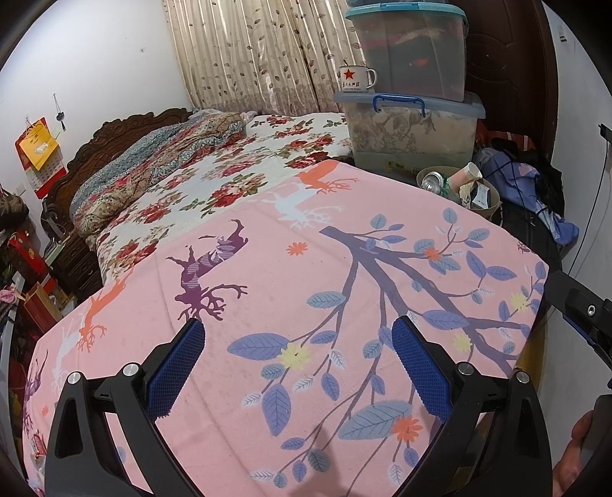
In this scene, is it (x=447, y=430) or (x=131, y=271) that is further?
(x=131, y=271)

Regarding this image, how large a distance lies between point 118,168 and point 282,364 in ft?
6.445

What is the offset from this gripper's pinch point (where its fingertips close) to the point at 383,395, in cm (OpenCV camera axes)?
(8.0, 9.7, 5.4)

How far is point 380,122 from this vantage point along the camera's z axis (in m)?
0.588

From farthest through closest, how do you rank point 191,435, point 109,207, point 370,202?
point 109,207
point 370,202
point 191,435

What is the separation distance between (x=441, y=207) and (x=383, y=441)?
383mm

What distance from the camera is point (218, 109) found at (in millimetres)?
1776

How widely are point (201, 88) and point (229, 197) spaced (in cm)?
189.6

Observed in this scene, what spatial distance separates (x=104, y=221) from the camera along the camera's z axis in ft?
3.165

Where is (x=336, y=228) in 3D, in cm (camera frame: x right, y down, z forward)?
(6.1, -4.8, 38.7)

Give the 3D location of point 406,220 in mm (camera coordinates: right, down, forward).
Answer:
(179, -61, 365)

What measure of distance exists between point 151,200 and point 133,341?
0.975 m

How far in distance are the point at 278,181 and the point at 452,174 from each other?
531mm

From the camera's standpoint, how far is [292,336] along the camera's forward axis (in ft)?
0.831

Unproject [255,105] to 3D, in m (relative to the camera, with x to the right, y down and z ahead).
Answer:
(-0.353, -1.203, 1.558)

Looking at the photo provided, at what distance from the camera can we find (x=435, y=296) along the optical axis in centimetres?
25.0

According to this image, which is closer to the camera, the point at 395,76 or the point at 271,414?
the point at 271,414

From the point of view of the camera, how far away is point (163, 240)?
24.58 inches

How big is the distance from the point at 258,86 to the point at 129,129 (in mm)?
1286

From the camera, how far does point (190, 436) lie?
0.569 ft

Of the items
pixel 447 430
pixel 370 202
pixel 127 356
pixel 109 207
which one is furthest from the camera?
pixel 109 207

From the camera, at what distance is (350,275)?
303 millimetres

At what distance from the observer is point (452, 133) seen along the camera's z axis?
1.547 ft

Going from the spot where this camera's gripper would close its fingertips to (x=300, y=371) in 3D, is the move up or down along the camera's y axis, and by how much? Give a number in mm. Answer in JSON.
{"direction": "down", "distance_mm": 82}

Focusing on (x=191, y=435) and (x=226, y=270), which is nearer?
(x=191, y=435)

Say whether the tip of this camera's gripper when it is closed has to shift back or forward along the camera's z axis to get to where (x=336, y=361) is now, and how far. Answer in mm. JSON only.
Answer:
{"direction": "forward", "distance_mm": 91}

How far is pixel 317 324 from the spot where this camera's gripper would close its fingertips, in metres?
0.137
